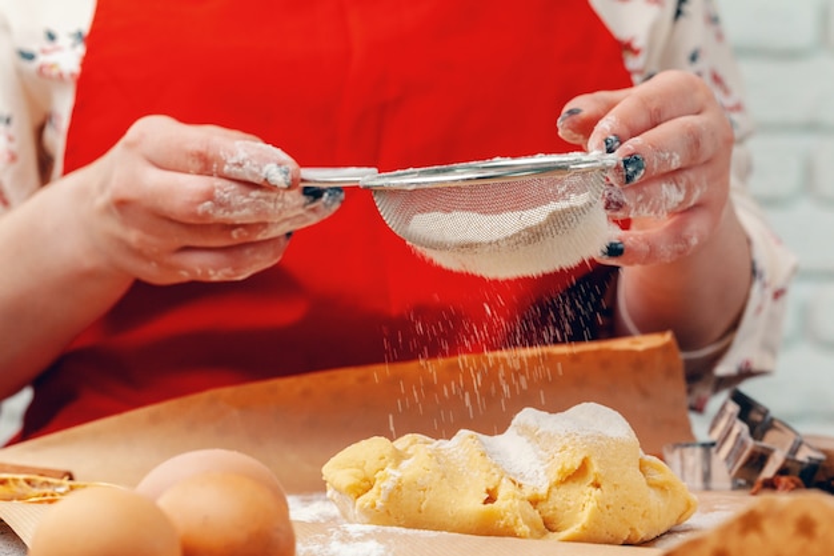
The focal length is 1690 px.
**Question:** Distance of the sieve metal rim from the lens in cm? A rough figure will do.
**Answer:** Approx. 69 cm.

**Question:** In this picture, how far from the camera is the point at (92, 272) in cm? A rough figure will do.
**Answer:** Approx. 86 cm.

**Question:** What's the distance from my viewpoint to the brown egg located at (203, 466) in cm? A rough figure will do.
**Answer:** Approx. 62 cm.

**Question:** From the camera's point of view, which is nearer: the point at (516, 394) or the sieve mesh?
**Answer:** The sieve mesh.

**Question:** In three-dimensional space, how far apart are the brown egg located at (203, 466) and the sieve mesh located at (500, 212) in cm? A rough figure will do.
**Answer:** Approx. 18 cm.

**Question:** From this vantage point, how far off is the point at (281, 424) in cm? A rough figure will do.
**Answer:** Approx. 87 cm.

**Question:** Camera-to-point at (341, 388) range in cm? A rough figure will do.
**Answer:** Approx. 88 cm.

**Question:** From the point at (281, 424), how far is the sieve metal rim located at (489, 171) in cm? A rough figure will do.
**Answer:** Approx. 24 cm.

